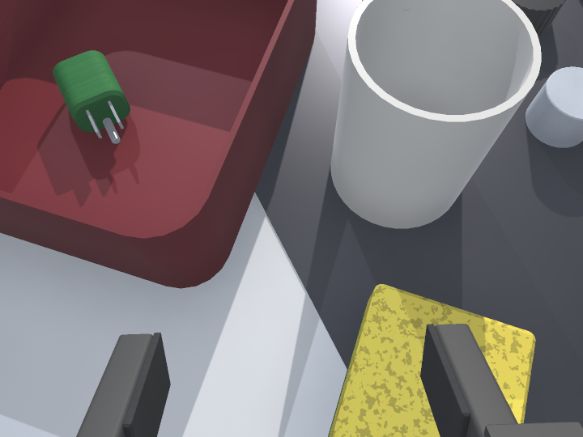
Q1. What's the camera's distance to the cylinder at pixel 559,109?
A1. 269mm.

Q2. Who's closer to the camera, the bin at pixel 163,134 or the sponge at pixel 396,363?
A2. The sponge.

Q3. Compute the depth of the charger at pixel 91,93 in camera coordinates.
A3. 272mm.

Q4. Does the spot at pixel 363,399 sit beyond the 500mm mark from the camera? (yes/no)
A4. No.

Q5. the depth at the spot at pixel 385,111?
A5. 188mm.

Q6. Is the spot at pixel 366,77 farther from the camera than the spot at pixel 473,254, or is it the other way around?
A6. The spot at pixel 473,254.

